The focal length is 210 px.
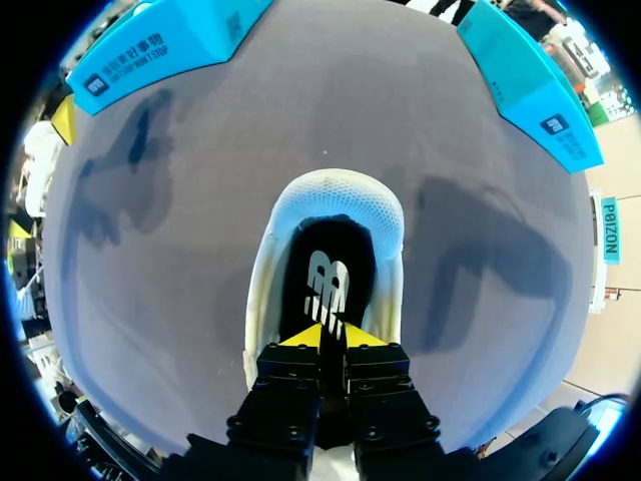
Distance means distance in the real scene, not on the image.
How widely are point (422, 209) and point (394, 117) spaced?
0.10 m

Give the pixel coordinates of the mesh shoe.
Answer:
[341, 195]

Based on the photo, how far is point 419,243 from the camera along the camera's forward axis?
18.7cm

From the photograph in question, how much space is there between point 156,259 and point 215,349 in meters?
0.11

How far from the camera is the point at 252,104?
0.558 feet

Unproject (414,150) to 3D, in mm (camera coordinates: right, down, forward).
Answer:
(81, -98, 189)

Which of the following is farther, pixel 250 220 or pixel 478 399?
pixel 478 399

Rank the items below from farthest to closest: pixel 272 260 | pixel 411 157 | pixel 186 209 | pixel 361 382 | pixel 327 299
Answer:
pixel 411 157 → pixel 186 209 → pixel 327 299 → pixel 272 260 → pixel 361 382

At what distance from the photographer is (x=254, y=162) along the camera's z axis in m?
0.17

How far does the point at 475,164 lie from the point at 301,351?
0.26 metres

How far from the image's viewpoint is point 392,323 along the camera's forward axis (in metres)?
0.10

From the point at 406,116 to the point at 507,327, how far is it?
30.1 centimetres

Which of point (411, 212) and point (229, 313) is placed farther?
point (411, 212)

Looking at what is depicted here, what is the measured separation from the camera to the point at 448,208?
192mm

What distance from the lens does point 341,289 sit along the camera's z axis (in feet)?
0.38

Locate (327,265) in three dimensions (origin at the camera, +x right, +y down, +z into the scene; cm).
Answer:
(-0.4, 1.0, 11.4)

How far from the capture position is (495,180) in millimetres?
204

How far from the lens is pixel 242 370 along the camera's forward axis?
0.16 meters
